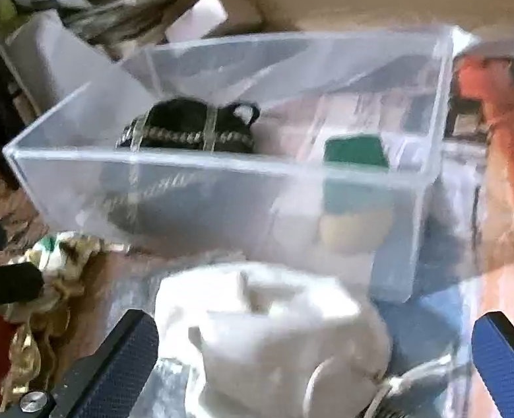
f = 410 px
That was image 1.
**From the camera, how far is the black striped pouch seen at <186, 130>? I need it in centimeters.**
26.7 centimetres

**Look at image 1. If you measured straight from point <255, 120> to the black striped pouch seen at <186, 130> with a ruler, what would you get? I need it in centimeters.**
6.4 centimetres

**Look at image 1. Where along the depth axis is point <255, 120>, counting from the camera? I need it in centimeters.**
30.9 centimetres

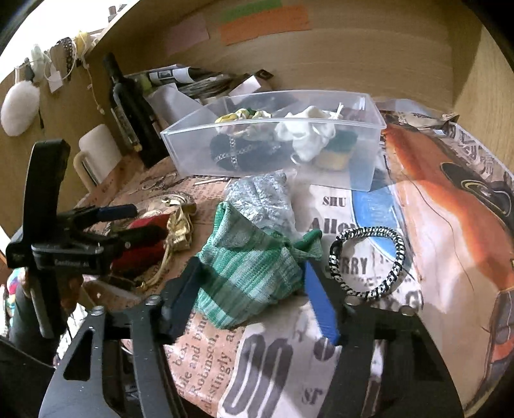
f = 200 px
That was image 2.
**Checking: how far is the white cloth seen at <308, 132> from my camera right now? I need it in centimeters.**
15.8 centimetres

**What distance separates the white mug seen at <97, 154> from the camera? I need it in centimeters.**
31.2 centimetres

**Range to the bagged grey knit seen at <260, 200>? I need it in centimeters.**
15.8 centimetres

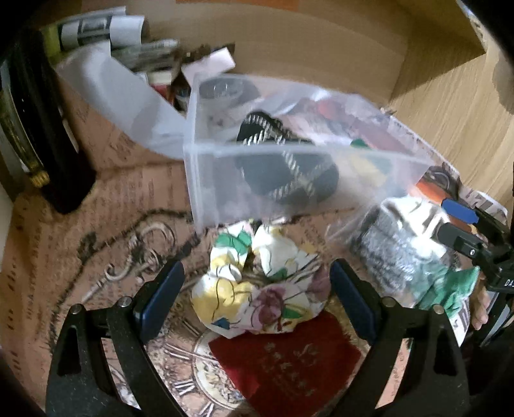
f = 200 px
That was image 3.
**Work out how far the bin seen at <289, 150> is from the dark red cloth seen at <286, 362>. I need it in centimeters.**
11.7 centimetres

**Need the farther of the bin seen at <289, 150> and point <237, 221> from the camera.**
Point <237, 221>

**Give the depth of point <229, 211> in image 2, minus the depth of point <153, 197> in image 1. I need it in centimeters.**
-11.2 centimetres

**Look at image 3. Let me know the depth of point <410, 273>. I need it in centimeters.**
11.3 centimetres

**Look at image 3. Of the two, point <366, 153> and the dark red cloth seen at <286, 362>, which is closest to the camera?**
The dark red cloth seen at <286, 362>

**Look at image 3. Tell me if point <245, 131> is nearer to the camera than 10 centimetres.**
No

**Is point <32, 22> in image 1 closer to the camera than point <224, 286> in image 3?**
No

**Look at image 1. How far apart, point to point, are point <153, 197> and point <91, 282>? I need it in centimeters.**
8.1 centimetres

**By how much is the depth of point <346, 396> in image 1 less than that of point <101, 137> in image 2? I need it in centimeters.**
19.2 centimetres

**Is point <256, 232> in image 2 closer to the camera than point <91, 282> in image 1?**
Yes

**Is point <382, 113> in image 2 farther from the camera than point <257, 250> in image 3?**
Yes

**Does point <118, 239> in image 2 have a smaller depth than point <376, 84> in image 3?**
Yes

